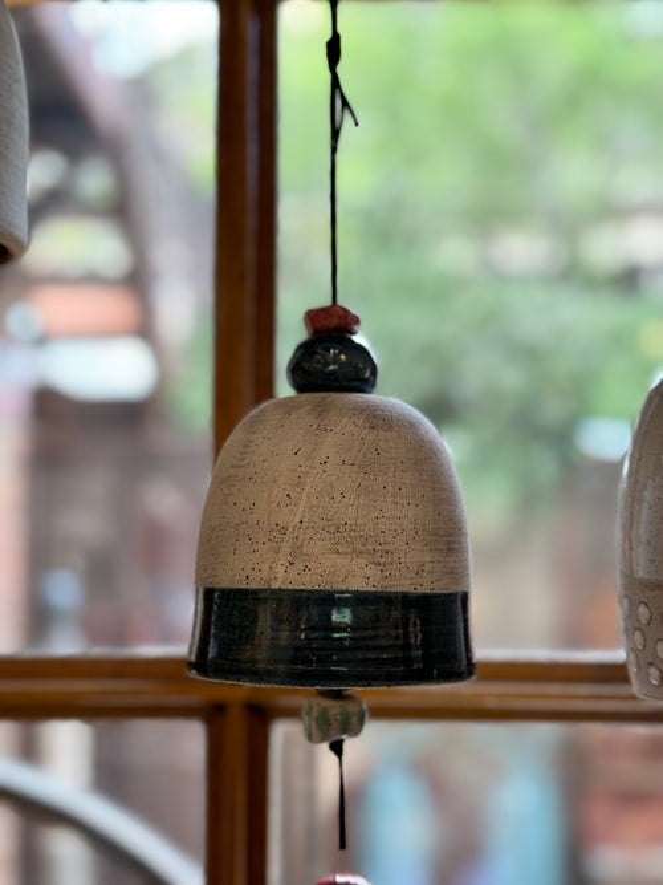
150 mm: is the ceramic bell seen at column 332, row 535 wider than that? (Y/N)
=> N.
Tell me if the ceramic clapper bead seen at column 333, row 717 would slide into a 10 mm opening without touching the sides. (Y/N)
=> N.
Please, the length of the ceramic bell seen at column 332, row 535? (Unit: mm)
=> 117
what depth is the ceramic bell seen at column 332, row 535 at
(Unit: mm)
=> 531
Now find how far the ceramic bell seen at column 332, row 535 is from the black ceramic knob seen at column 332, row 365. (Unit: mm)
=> 63
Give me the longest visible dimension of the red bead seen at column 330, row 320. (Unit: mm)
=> 18
